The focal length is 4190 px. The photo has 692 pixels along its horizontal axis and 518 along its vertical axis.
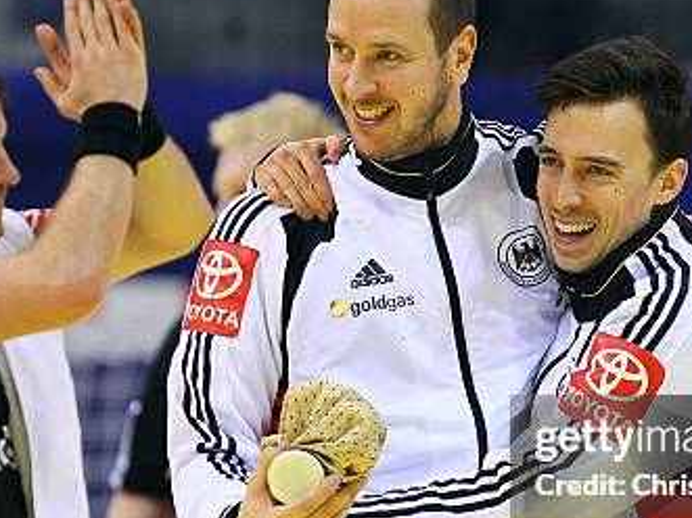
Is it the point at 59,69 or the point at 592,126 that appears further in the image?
the point at 59,69

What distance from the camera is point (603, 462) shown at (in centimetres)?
734

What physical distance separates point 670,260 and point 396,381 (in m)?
0.55

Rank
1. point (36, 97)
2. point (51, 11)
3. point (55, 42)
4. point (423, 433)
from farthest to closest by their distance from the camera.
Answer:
point (51, 11), point (36, 97), point (55, 42), point (423, 433)

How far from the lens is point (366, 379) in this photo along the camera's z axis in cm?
755

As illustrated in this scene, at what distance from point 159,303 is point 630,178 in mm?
8470

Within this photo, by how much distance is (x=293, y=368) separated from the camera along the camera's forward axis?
25.0ft

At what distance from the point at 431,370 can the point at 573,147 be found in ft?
1.57

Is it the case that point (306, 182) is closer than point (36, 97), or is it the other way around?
point (306, 182)

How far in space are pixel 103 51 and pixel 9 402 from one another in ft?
3.13

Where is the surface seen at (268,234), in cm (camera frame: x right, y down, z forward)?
(-14, -4, 770)

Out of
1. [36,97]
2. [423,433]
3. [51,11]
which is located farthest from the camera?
[51,11]

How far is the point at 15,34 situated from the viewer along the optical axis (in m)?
18.6

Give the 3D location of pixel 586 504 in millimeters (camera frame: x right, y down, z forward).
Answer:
(419, 428, 7295)

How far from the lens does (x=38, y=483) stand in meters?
9.14

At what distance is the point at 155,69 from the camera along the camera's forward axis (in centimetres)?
1862

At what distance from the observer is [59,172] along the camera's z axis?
15551 mm

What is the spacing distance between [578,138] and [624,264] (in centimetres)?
24

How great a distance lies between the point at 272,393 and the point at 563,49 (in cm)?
1125

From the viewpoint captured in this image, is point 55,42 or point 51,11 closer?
point 55,42

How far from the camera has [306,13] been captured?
18912 mm

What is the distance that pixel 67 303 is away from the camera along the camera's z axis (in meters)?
8.46

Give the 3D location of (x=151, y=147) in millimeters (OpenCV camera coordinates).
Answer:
(-440, -253, 9487)
